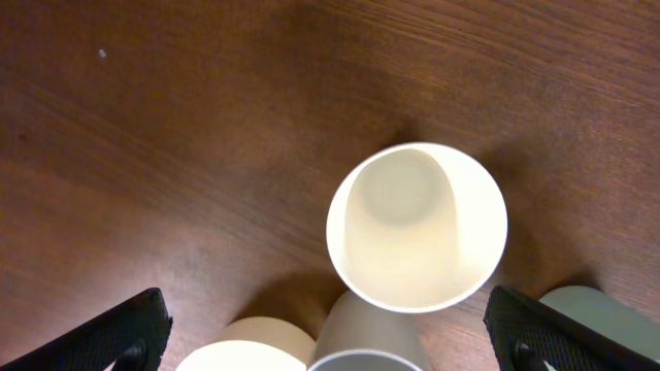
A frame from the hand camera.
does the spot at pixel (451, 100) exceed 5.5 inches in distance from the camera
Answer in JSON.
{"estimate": true}
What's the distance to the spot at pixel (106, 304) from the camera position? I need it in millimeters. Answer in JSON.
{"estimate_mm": 281}
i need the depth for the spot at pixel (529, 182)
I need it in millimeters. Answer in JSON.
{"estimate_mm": 216}
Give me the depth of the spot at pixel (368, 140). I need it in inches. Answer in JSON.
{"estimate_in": 8.8}
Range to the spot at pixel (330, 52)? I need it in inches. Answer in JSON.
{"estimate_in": 8.5}
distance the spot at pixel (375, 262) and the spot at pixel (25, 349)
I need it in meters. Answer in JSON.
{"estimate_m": 0.344}
